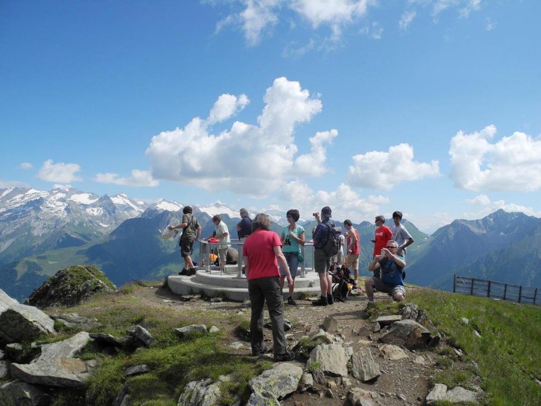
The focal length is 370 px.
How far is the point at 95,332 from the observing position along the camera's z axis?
9023 mm

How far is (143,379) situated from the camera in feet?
22.0

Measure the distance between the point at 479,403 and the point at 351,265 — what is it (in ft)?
28.1

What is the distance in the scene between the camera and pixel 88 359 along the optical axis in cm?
794

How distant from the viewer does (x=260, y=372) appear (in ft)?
20.5

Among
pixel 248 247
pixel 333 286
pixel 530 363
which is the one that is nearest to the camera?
pixel 248 247

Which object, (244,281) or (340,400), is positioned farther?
(244,281)

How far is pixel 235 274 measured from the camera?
1477cm

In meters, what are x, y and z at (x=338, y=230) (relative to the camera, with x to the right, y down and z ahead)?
(1.95, 0.79, 10.52)

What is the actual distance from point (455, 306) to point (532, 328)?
7541 mm

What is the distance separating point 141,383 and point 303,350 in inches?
117

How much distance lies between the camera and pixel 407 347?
7516mm

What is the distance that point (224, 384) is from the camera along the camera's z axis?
6.03 m

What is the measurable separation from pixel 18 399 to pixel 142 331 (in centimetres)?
247

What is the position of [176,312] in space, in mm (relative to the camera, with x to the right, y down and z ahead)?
(-2682, 3102, 10516)

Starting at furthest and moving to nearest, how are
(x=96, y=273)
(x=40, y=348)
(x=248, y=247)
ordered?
(x=96, y=273) > (x=40, y=348) > (x=248, y=247)

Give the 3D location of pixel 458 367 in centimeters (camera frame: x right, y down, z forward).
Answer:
(348, 304, 683)

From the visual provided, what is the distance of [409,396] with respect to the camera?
591 cm

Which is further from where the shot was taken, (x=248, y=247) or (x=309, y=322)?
(x=309, y=322)

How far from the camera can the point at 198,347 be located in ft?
24.8

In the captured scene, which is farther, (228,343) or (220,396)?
(228,343)

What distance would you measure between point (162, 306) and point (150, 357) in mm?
4472

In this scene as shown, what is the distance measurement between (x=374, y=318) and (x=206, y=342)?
410cm
